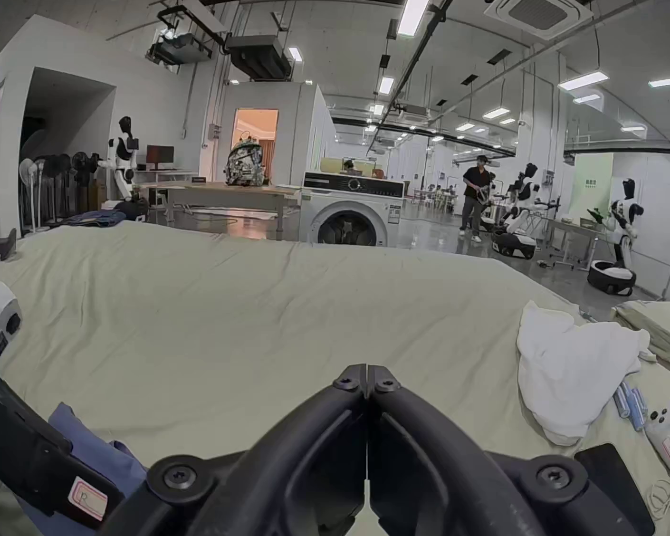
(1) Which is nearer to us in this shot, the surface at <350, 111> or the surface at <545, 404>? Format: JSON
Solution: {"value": "surface at <545, 404>"}
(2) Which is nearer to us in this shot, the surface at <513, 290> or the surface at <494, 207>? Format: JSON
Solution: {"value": "surface at <513, 290>"}
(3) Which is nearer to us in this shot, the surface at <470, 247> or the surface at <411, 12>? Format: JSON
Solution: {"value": "surface at <411, 12>"}
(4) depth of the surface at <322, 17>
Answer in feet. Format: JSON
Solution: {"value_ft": 16.0}
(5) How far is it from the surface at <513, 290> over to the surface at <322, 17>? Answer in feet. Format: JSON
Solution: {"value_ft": 25.2}
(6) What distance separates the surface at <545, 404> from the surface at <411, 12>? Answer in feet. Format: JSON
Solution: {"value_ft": 14.5}
